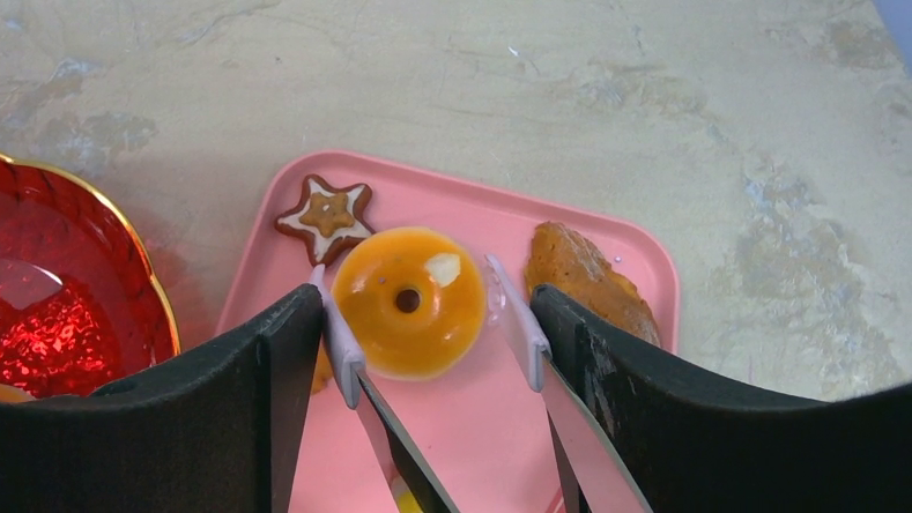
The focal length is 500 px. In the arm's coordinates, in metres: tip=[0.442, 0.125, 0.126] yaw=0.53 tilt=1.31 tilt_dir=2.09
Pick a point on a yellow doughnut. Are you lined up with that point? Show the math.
Yellow doughnut: pixel (409, 290)
Spot straight below the gripper: (415, 349)
Error right in the picture ≈ -0.004 m
Error up in the picture ≈ 0.025 m
Picture right, in the arm's axes = (cos(yaw), sin(yaw)) = (cos(0.53), sin(0.53)) = (0.863, 0.506)
Picture up, in the arm's axes = (-sin(yaw), cos(yaw)) = (-0.506, 0.863)
Move = error right · picture right + error up · picture up = -0.004 · (0.863, 0.506) + 0.025 · (-0.506, 0.863) = (-0.016, 0.020) m
New position = tip + move = (0.442, 0.125) + (-0.016, 0.020) = (0.426, 0.145) m
Length of the move = √((-0.016)² + 0.020²) = 0.026 m
Lined up (within 0.02 m)? 0.026 ≥ 0.02, so no
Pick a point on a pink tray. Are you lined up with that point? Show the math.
Pink tray: pixel (474, 419)
Spot straight below the gripper: (415, 349)
Error right in the picture ≈ 0.030 m
Error up in the picture ≈ -0.027 m
Picture right, in the arm's axes = (cos(yaw), sin(yaw)) = (cos(0.53), sin(0.53)) = (0.863, 0.506)
Picture up, in the arm's axes = (-sin(yaw), cos(yaw)) = (-0.506, 0.863)
Move = error right · picture right + error up · picture up = 0.030 · (0.863, 0.506) + (-0.027) · (-0.506, 0.863) = (0.040, -0.008) m
New position = tip + move = (0.442, 0.125) + (0.040, -0.008) = (0.482, 0.117) m
Length of the move = √(0.040² + (-0.008)²) = 0.041 m
Lined up (within 0.02 m)? 0.041 ≥ 0.02, so no
